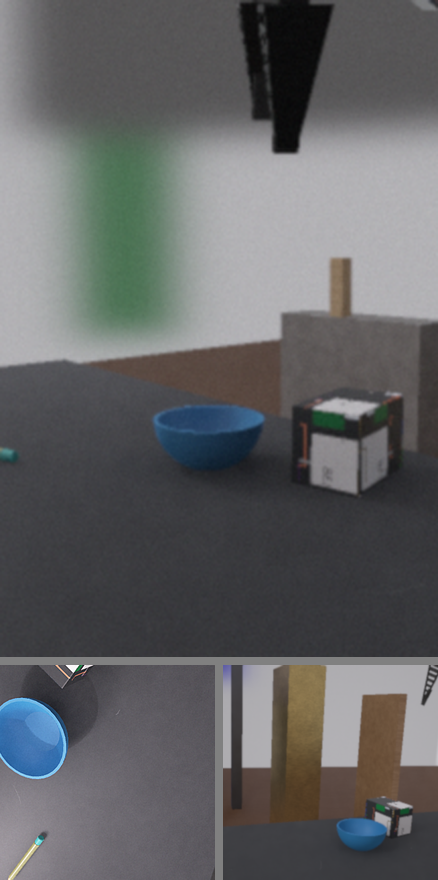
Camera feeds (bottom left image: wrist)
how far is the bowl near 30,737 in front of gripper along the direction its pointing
26.5 centimeters.
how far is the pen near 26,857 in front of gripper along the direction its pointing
26.4 centimeters.
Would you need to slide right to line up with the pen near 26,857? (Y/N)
N.
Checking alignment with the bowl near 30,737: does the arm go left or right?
Left.
